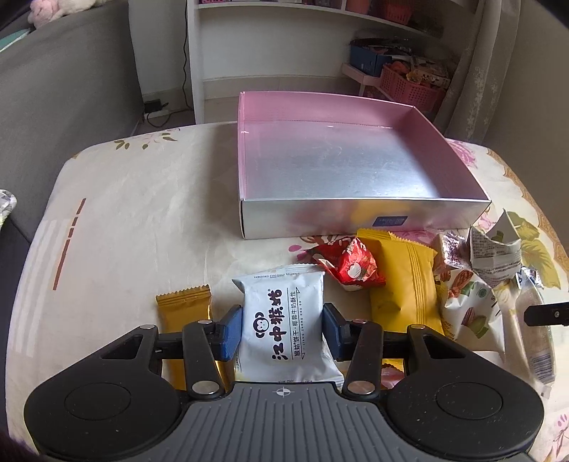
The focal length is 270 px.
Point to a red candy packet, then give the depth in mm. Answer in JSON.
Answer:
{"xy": [351, 266], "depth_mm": 176}

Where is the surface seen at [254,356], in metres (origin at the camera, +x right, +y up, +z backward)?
(-0.015, -0.056, -0.126)

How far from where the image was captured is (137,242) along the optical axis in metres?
0.207

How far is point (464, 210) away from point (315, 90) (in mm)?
1101

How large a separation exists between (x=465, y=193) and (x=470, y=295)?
16.0 cm

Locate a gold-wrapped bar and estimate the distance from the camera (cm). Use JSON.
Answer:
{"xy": [185, 305], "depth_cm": 17.5}

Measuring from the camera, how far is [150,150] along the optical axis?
0.277m

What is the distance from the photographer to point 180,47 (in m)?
0.734

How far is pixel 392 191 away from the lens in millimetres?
269

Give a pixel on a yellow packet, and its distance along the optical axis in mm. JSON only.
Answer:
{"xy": [402, 280], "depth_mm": 163}

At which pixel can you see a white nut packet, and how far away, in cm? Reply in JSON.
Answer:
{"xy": [469, 312], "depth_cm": 15.4}

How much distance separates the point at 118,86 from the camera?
572mm

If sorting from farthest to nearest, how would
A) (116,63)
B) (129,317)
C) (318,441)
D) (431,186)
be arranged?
(116,63)
(431,186)
(129,317)
(318,441)

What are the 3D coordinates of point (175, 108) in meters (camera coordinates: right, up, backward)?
(-0.450, 0.567, -0.916)

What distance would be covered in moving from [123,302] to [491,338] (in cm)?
27.2

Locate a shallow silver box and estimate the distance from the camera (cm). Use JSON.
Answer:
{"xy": [355, 216], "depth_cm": 20.9}

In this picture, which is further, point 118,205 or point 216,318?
point 118,205

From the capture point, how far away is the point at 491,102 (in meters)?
0.623

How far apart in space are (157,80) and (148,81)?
1.45 inches

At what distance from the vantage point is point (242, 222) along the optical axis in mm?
202

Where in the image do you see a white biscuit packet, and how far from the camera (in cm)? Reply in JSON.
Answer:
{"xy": [280, 319], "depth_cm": 13.3}

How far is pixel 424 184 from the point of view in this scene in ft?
0.933
